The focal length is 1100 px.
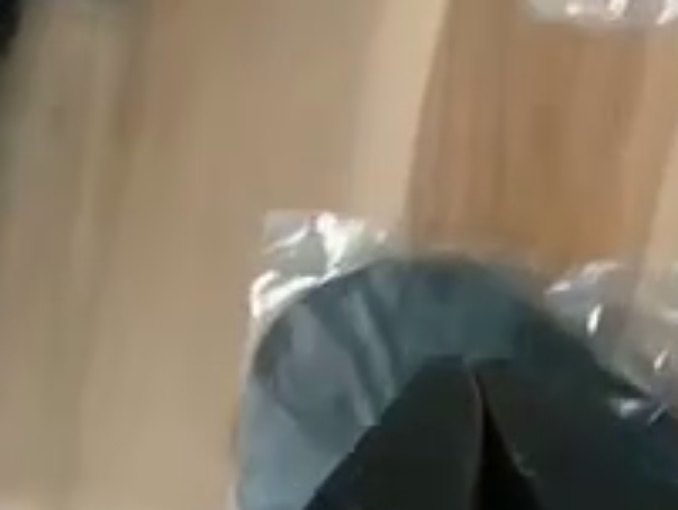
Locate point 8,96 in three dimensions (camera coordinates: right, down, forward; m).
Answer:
(-0.077, -0.037, 0.254)

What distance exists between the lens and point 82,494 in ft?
0.824

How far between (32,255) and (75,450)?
0.151 ft

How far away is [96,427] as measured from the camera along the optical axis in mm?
248

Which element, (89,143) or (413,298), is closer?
(413,298)

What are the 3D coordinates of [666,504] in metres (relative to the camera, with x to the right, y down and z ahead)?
(0.021, 0.016, 0.071)

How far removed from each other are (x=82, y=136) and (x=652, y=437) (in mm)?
140

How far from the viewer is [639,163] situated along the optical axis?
18.4 cm

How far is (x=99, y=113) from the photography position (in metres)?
0.242

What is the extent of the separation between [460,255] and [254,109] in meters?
0.053

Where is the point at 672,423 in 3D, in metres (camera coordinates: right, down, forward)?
(0.053, 0.027, 0.174)

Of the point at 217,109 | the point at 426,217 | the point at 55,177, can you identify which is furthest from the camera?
the point at 55,177

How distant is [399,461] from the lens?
0.261 ft

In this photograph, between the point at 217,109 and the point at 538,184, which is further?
the point at 217,109

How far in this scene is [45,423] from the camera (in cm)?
25.5

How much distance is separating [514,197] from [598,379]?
3.8 centimetres

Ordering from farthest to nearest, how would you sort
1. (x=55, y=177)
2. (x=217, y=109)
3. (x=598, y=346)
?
(x=55, y=177), (x=217, y=109), (x=598, y=346)

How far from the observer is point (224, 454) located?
23.1 cm

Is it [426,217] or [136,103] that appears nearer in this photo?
[426,217]

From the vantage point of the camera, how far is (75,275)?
24.8 centimetres

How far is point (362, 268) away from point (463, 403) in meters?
0.106

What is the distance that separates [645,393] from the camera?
0.577ft

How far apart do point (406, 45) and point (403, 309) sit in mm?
50
